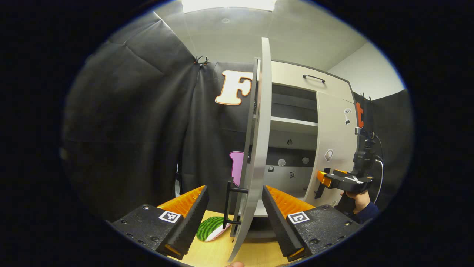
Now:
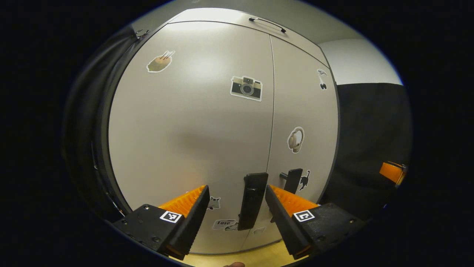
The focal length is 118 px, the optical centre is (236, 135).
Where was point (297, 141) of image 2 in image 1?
[329, 156]
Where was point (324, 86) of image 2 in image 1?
[348, 121]
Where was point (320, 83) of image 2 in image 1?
[345, 120]
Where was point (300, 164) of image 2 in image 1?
[329, 167]
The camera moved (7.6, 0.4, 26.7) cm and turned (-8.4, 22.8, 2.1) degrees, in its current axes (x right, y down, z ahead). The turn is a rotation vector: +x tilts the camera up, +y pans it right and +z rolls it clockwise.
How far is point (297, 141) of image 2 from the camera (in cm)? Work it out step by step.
Same point in image 1: (329, 156)
Lens distortion: too large to triangulate
Depth by eye: about 19.8 cm
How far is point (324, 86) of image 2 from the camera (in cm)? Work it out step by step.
Same point in image 1: (348, 121)
Lens distortion: too large to triangulate
Depth by eye: about 22.5 cm
